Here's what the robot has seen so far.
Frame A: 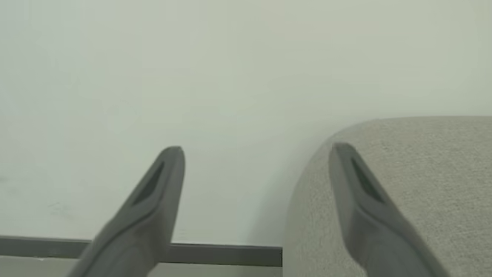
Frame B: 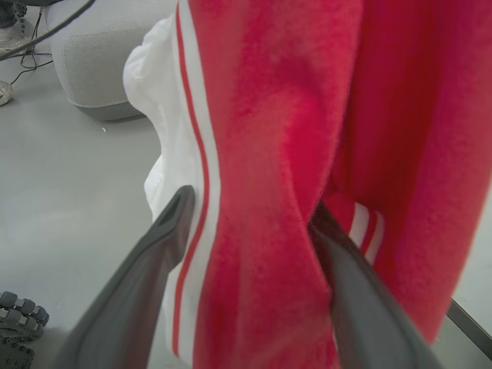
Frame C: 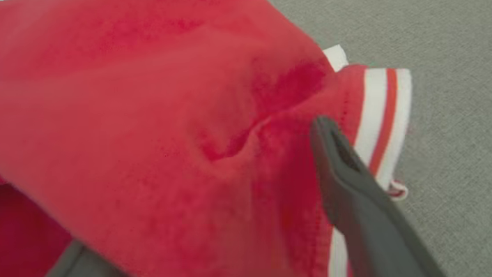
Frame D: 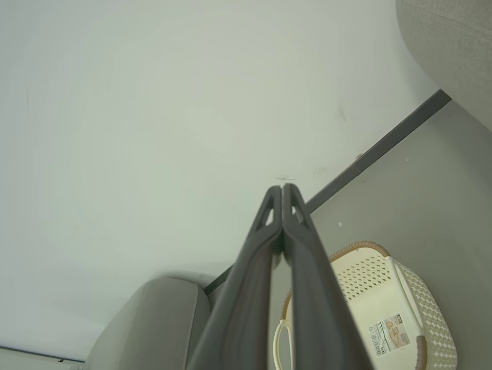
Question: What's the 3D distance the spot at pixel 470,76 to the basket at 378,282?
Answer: 40.9 cm.

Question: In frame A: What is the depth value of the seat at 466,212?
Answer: 24.5 cm.

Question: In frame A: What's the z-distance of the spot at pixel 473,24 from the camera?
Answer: 38.7 cm.

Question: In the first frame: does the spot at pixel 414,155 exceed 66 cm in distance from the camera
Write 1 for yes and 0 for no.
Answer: 0

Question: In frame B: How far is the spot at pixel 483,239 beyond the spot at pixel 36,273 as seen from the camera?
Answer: 12.1 cm.

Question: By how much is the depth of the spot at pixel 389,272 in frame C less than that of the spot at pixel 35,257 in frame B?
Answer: 30.4 cm.

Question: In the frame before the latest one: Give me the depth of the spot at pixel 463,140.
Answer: 22.3 cm.

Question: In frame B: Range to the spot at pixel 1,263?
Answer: 36.1 cm.

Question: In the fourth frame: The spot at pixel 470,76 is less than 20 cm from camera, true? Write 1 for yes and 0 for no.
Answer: 0

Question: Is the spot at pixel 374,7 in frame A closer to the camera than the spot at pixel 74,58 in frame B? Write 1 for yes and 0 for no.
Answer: 1

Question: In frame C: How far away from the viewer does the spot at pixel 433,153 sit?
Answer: 21.7 cm.

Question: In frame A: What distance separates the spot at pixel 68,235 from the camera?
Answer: 61.7 cm.

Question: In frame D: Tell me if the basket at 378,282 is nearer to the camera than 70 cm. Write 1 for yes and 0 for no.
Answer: 1

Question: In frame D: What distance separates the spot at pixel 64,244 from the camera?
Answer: 108.2 cm.

